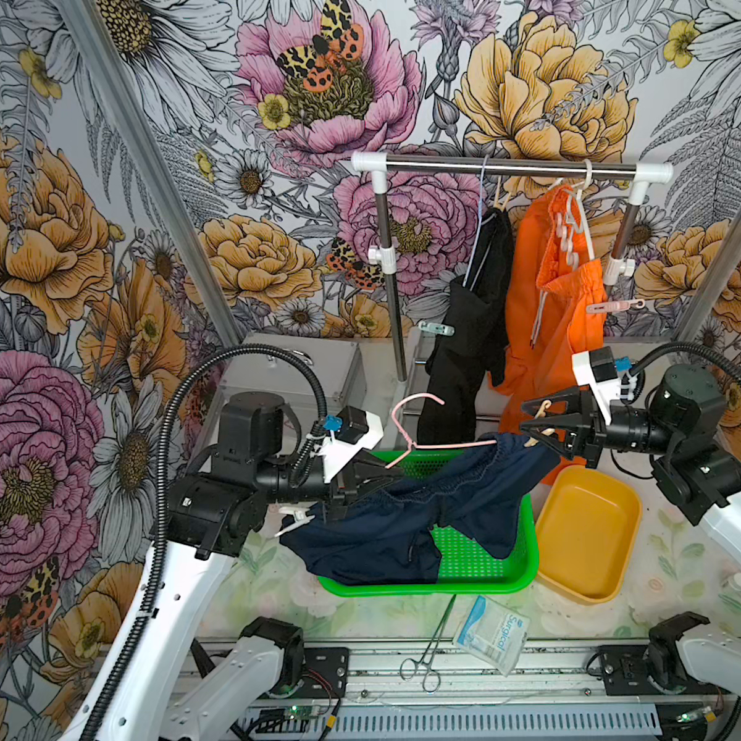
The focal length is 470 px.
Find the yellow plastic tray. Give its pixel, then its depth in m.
(589, 520), 0.930 m
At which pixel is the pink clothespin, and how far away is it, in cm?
(594, 307), 67.5 cm
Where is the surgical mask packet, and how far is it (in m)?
(494, 633), 0.789 m
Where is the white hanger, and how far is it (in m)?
(585, 222), 0.704 m
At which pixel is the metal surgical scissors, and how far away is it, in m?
(431, 681), 0.751 m
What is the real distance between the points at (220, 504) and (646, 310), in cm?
110.6
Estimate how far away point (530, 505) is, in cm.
84.1
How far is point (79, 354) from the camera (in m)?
0.736
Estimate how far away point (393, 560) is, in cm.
84.9
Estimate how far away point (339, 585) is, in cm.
77.0
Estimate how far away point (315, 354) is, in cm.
98.2
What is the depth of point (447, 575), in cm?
85.2
